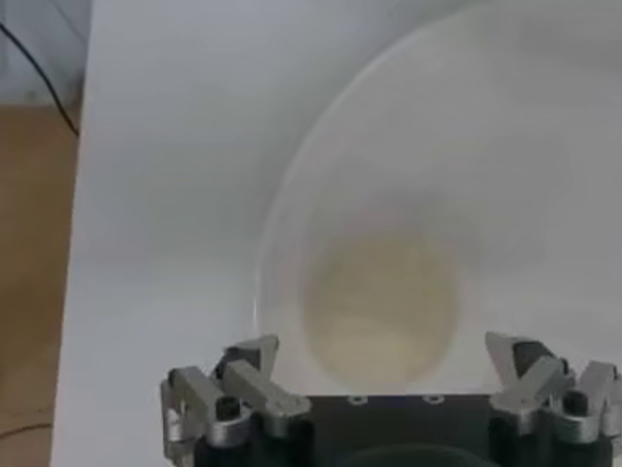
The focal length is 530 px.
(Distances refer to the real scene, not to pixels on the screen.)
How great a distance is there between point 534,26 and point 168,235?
0.210 metres

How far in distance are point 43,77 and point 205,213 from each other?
2.155ft

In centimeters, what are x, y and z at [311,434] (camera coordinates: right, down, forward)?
(0.0, 5.6, 15.0)

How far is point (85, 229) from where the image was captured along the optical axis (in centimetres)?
26.8

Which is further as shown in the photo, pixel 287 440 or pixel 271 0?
pixel 271 0

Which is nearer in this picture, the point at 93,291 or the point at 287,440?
the point at 287,440

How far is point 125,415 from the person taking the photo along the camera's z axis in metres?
0.279

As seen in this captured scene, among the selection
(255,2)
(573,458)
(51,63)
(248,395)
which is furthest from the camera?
(51,63)

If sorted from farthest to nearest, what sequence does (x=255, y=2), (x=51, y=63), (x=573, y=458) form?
(x=51, y=63) > (x=255, y=2) > (x=573, y=458)

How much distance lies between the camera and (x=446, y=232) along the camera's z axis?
27.0 centimetres

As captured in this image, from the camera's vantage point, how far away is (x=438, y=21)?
25.5 cm

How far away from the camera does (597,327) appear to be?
0.911 ft

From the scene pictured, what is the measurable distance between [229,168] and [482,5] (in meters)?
0.148

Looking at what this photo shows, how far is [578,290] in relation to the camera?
27.5 cm

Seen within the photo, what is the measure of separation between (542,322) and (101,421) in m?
0.235

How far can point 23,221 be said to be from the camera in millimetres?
1002

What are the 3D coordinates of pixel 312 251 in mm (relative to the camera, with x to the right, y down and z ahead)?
(1, 9, 268)

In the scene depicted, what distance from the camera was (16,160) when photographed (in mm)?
989

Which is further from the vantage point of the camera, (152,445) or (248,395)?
(152,445)

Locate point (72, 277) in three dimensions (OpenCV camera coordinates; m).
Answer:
(-0.115, 0.021, 0.271)

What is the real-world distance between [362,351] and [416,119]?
12.2 centimetres

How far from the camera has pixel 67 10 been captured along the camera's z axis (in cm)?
76.3

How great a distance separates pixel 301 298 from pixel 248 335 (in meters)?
0.033
